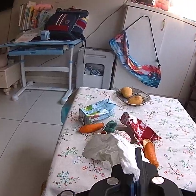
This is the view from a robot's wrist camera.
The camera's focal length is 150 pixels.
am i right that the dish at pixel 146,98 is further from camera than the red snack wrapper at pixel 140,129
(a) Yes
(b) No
a
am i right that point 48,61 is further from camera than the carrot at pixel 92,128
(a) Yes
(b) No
a
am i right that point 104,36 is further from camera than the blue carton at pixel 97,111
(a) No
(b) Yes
b
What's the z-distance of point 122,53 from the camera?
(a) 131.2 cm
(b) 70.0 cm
a
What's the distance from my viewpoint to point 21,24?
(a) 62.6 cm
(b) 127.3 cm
b
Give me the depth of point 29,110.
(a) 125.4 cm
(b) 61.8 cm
a
